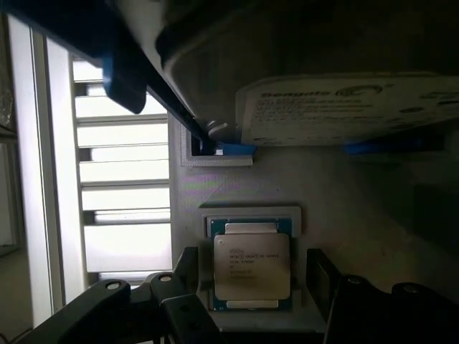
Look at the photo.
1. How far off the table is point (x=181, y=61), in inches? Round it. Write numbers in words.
Five inches
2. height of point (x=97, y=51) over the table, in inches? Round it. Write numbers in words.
Five inches
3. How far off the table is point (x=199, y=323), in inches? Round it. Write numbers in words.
Four inches
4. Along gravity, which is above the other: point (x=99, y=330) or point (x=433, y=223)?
Point (x=99, y=330)
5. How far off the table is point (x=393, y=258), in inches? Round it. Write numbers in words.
Zero inches
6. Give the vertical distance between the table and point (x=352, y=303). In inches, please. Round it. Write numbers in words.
Three inches
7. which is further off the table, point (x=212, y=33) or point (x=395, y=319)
Point (x=212, y=33)
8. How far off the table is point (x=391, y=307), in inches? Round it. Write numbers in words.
Three inches
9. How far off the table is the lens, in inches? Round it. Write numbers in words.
Seven inches
